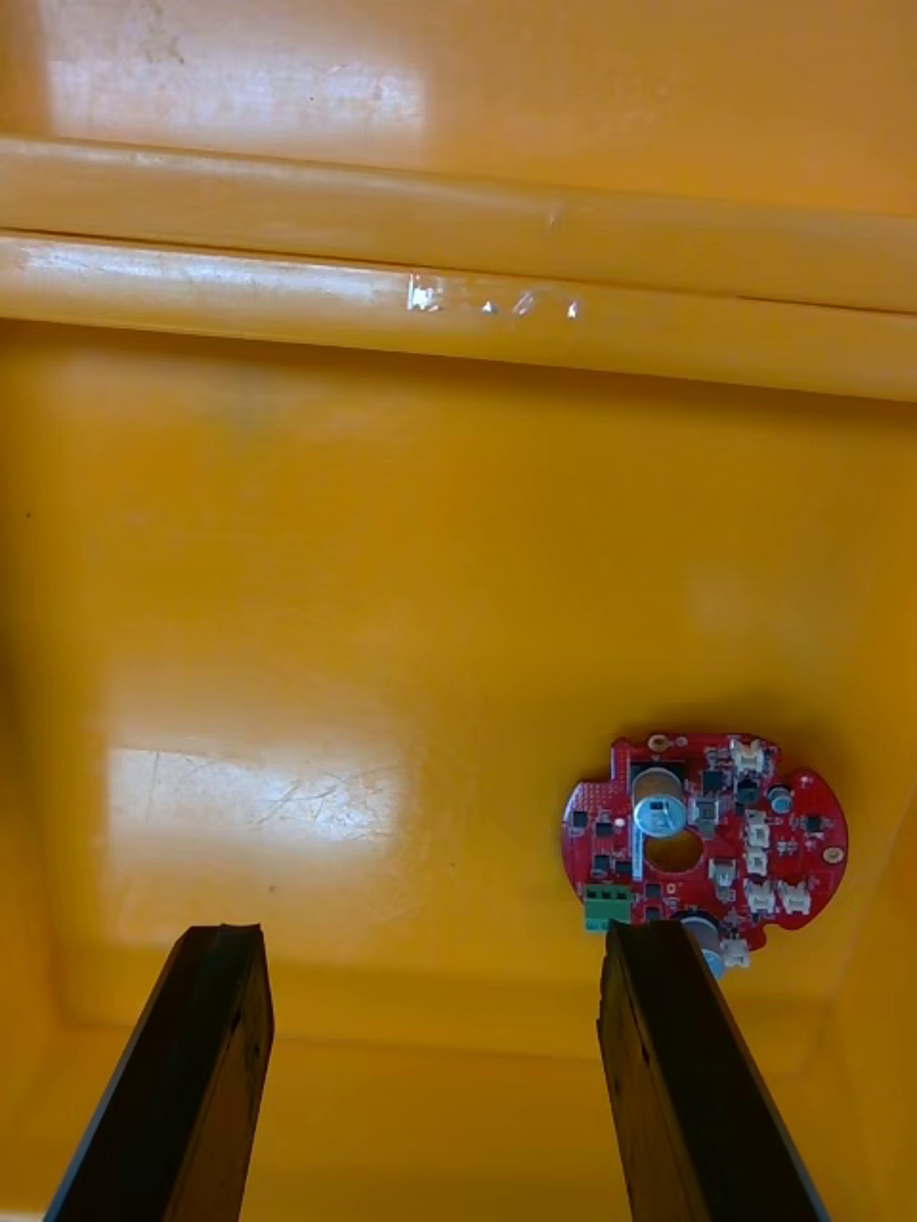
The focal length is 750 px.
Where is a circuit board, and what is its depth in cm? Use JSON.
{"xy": [705, 854], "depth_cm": 24.7}
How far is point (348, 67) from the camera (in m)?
0.179
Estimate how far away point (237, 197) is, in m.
0.134
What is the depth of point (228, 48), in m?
0.178
